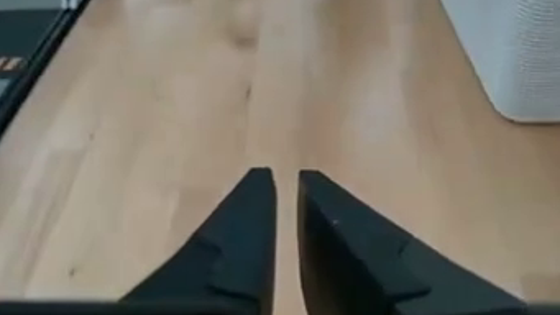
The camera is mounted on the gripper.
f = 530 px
1. I need the actual distance from point (74, 155) to point (112, 245), not the on-screen one. Answer in cm.
11.3
2. Along the optical axis, what's the offset from point (112, 245) to point (74, 155) in cm?
6.8
3. How far would I have to move to get from point (273, 35) to point (104, 99) in a straight line in cm?
19.9
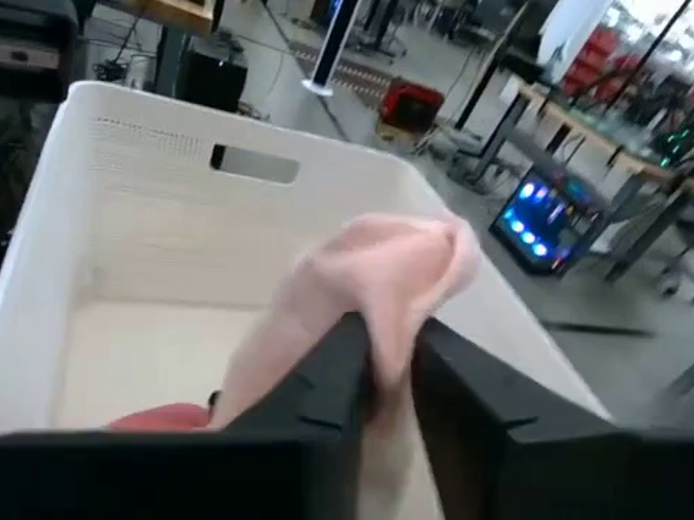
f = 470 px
4. I need the actual distance from point (401, 181) to point (391, 143), not the on-screen one. Answer in cm.
325.5
5. Along the optical axis, what's the offset from point (54, 168) to point (629, 380) in cm?
206.6
6. How far would I have to move to get from point (349, 451) to point (113, 162) in a straight line in cm?
36.2
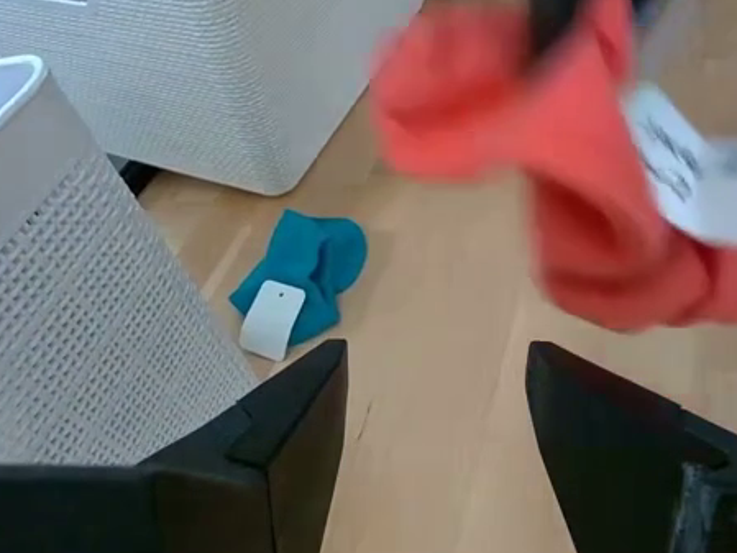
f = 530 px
7. I need the actual distance from point (663, 527) to point (312, 337), not the on-screen one. Answer in cm.
29.1
8. Along the optical axis, what's the offset from point (191, 348) to point (690, 92) in cm?
15.3
9. How far would I have to move to get from point (253, 125) to point (191, 348) in a straight line in cm?
19.8
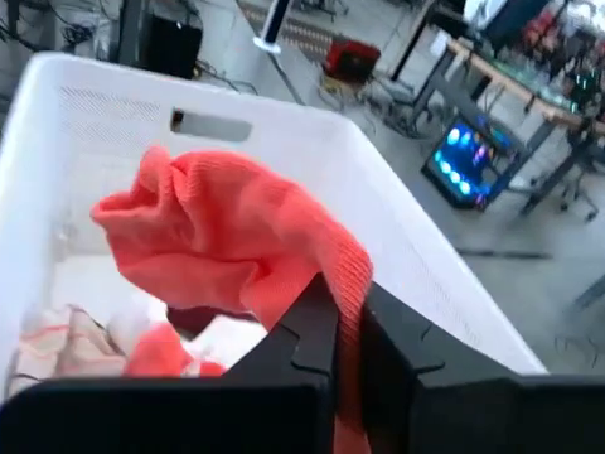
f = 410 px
10. I need the actual distance from point (590, 51) to point (518, 109), not the on-screen one. Answer in cm.
101.0
11. Along the optical axis, what's the offset from point (59, 40) to point (558, 262) in cm?
72.1
12. How far would I have to move to get from point (111, 304) to point (59, 40) in a straight line in cm?
223.9
